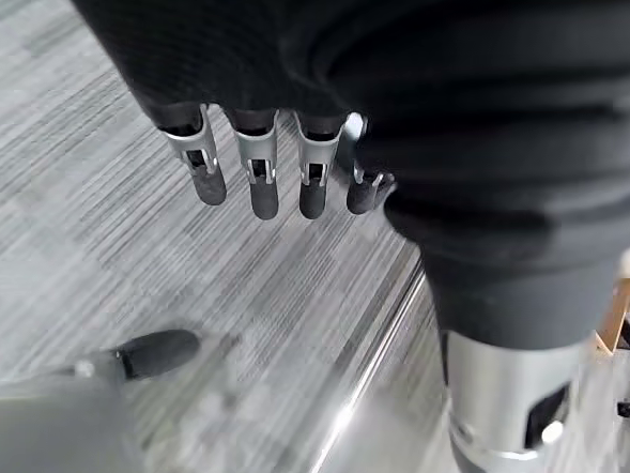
| range to pixel <211, 384> | 48.2 cm. |
| range to pixel <202, 143> | 13.3 cm. |
| range to pixel <157, 215> | 51.2 cm. |
| range to pixel <229, 368> | 49.6 cm. |
| range to pixel <245, 359> | 50.7 cm. |
| range to pixel <221, 317> | 51.0 cm. |
